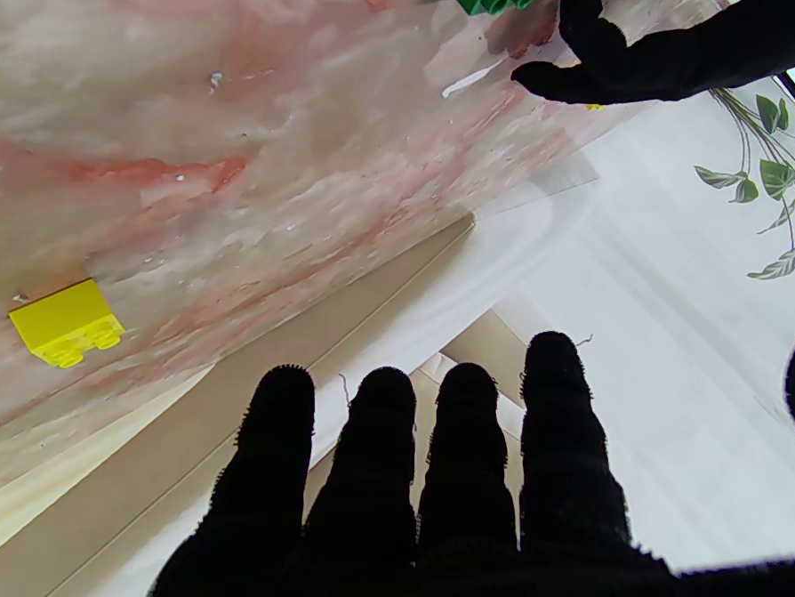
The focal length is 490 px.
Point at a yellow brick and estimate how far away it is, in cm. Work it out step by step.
Position in the image: (68, 321)
Endpoints: (51, 293), (83, 358)
Span in pixels = √((83 − 51)² + (358 − 293)²) = 72 px
Physical span ≈ 3.3 cm
Depth = focal length × physical span ÷ span in pixels = 490 × 3.3 ÷ 72 = 22.5 cm
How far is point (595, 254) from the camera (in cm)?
70.9
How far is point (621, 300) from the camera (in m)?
0.695
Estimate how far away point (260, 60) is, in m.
0.160
